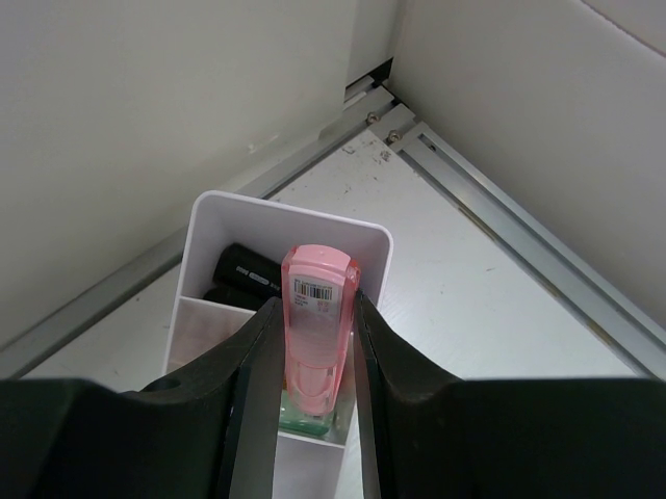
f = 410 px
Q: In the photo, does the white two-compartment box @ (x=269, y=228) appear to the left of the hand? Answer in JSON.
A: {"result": true}
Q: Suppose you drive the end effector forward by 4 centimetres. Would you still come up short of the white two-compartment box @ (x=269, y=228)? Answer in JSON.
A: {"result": true}
